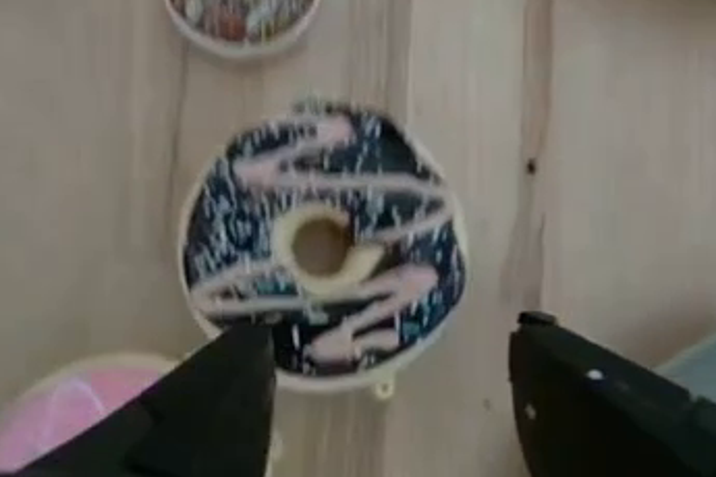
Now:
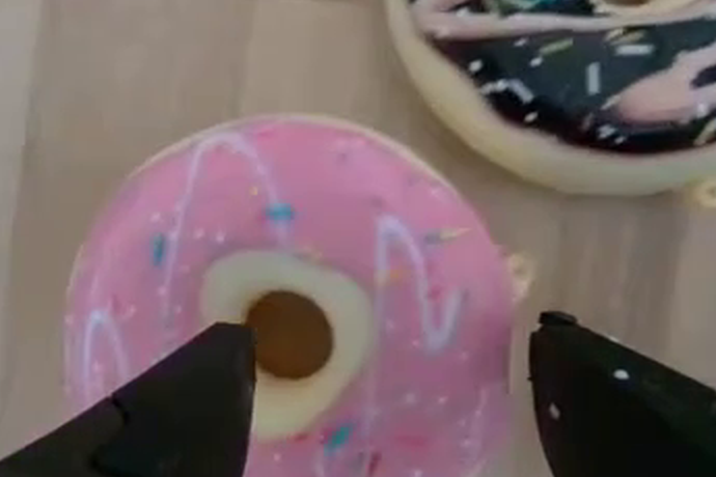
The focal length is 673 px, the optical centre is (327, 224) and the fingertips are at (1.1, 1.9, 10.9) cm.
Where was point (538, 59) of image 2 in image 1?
[264, 325]
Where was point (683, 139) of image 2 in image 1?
[351, 368]
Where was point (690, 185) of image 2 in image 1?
[371, 384]
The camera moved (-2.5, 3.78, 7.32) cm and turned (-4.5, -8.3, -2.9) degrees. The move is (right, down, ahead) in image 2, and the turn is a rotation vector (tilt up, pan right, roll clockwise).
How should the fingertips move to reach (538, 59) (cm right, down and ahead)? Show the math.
Same point in image 1: (264, 325)
Lens distortion: small
With the camera's turn undone = (264, 325) rotated by (4.5, 8.3, 2.9) degrees = (358, 270)
Disparity in y = 270 - 59 = 211 px
Pixels from centre = 270 - 224 = 46 px
Depth = (focal length * move down - pixels from centre * move ahead) / disparity = (673 * 3.78 - 46 * 7.32) / 211 = (2543.94 - 336.72) / 211 = 2207.22 / 211 = 10.5 cm
Right of the camera = (x - centre x) * depth / focal length = (538 - 327) * 10.5 / 673 = 3.3 cm
Down from the camera = (y - centre y) * depth / focal length = (59 - 224) * 10.5 / 673 = -2.6 cm
From the fingertips = (right, down, depth) - fingertips = (3.3, -2.6, 10.5) - (1.1, 1.9, 10.9) = (2.2, -4.5, -0.4) cm
Between the fingers? no
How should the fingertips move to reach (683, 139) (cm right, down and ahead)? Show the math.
Same point in image 1: (351, 368)
Lens distortion: small
With the camera's turn undone = (351, 368) rotated by (4.5, 8.3, 2.9) degrees = (443, 319)
Disparity in x = 443 - 683 = -240 px
Pixels from centre = 443 - 327 = 116 px
Depth = (focal length * move right - pixels from centre * move ahead) / disparity = (673 * (-2.5) - 116 * 7.32) / (-240) = (-1682.5 - 849.12) / (-240) = -2531.62 / (-240) = 10.5 cm
Right of the camera = (x - centre x) * depth / focal length = (683 - 327) * 10.5 / 673 = 5.6 cm
Down from the camera = (y - centre y) * depth / focal length = (139 - 224) * 10.5 / 673 = -1.3 cm
From the fingertips = (right, down, depth) - fingertips = (5.6, -1.3, 10.5) - (1.1, 1.9, 10.9) = (4.5, -3.2, -0.4) cm
Between the fingers? no
